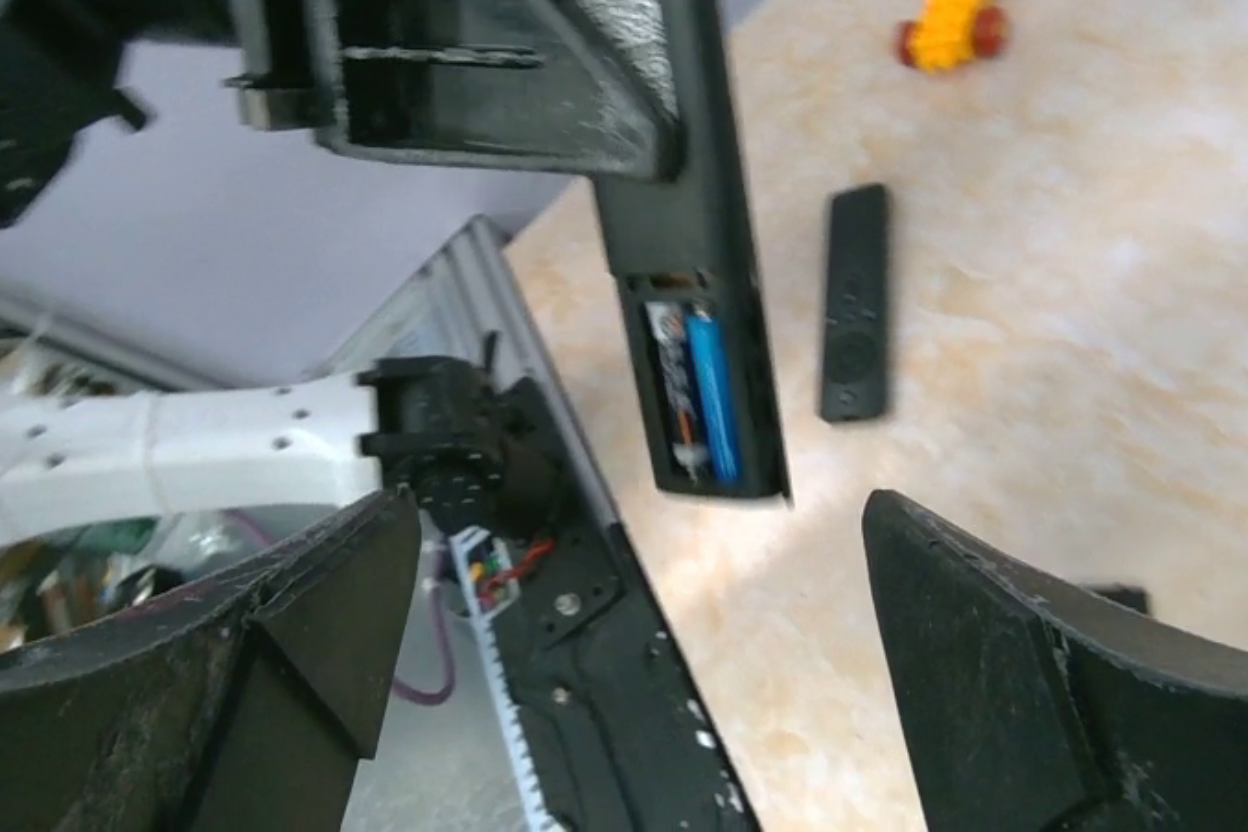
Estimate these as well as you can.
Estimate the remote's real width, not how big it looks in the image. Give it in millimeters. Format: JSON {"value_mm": 36}
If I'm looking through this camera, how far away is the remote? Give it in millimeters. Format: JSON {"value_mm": 440}
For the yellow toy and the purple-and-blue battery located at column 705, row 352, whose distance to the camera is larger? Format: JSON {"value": "yellow toy"}
